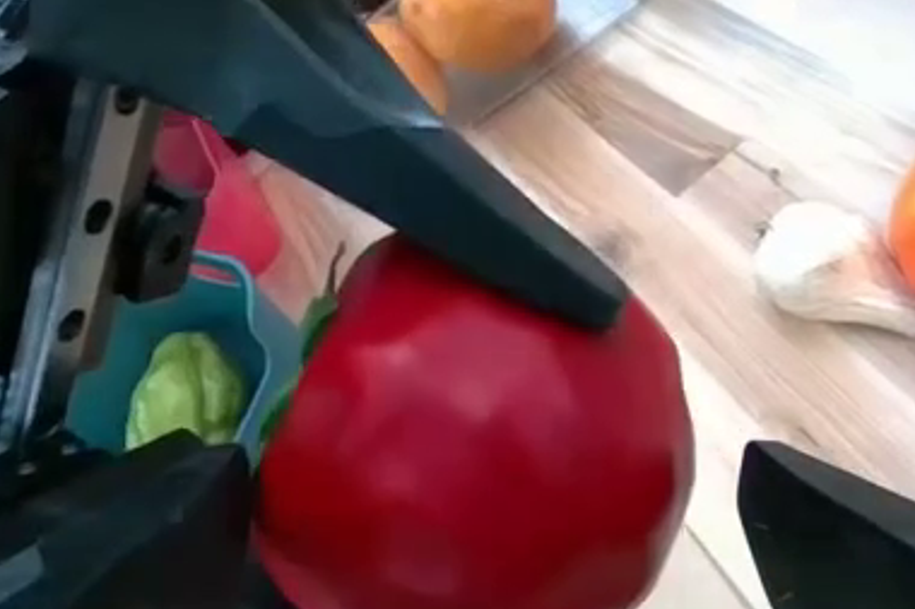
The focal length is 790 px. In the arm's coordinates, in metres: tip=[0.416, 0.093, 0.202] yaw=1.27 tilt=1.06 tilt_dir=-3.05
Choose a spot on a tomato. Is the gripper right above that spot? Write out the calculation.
Tomato: at (473, 475)
Where the gripper would land: (498, 482)
Gap right in the picture ≈ 0.005 m, after correcting for the viewing angle (in raw pixels, the point is left of the landing spot)
Gap up in the picture ≈ -0.006 m
Picture right, in the arm's axes = (cos(yaw), sin(yaw)) = (cos(1.27), sin(1.27)) = (0.296, 0.955)
Picture up, in the arm's axes = (-sin(yaw), cos(yaw)) = (-0.955, 0.296)
Move = gap right × picture right + gap up × picture up = 0.005 × (0.296, 0.955) + (-0.006) × (-0.955, 0.296) = (0.007, 0.003) m
Goal = tip + move = (0.416, 0.093) + (0.007, 0.003) = (0.423, 0.096) m
Length of the move = √(0.007² + 0.003²) = 0.008 m
Lined up (within 0.02 m)? 0.008 < 0.02, so yes
